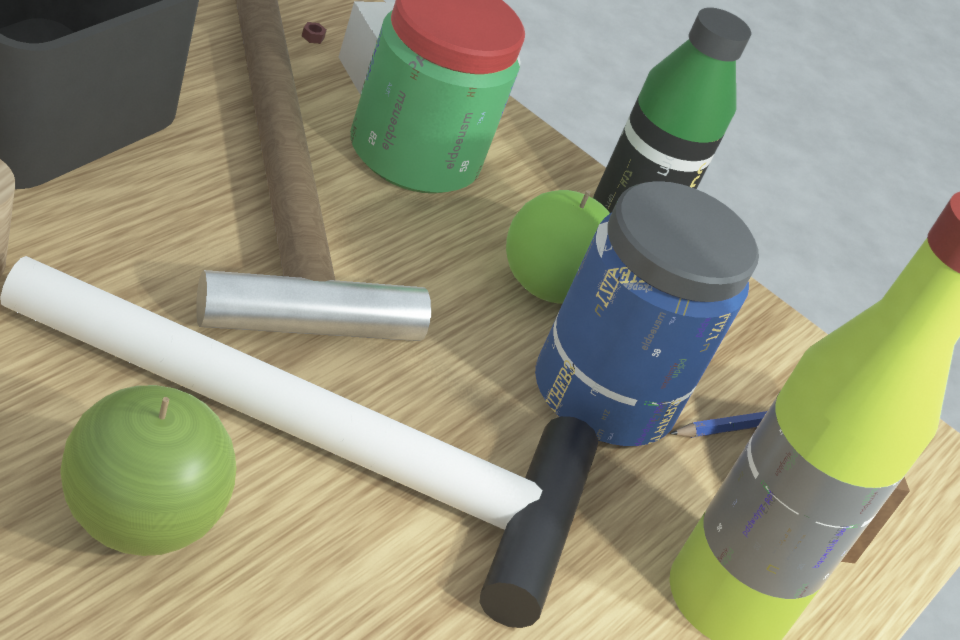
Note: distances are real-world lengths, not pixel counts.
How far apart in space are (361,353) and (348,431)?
0.08m

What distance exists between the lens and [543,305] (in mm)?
792

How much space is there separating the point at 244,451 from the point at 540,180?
296 mm

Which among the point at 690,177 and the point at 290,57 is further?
the point at 290,57

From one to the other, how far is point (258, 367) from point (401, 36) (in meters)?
0.22

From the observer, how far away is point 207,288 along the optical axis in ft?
2.25

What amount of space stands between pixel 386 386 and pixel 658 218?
0.15 meters

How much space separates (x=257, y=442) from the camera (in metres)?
0.66

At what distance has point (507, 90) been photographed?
0.80 metres

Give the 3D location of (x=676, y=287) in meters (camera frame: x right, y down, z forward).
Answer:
(0.087, -0.014, 0.658)

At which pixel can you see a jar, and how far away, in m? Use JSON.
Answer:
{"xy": [646, 312], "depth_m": 0.667}

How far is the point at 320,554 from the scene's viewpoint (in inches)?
24.69

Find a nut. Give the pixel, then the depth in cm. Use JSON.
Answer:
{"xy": [314, 32], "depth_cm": 90.5}

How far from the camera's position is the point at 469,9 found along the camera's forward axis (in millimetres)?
797

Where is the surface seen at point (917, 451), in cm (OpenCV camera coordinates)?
(17.1, 5.2, 57.9)

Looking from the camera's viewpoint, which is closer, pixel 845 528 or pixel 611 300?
pixel 845 528

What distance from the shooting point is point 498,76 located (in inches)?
31.06

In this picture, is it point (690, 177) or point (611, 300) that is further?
point (690, 177)

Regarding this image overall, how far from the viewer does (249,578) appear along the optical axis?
607mm
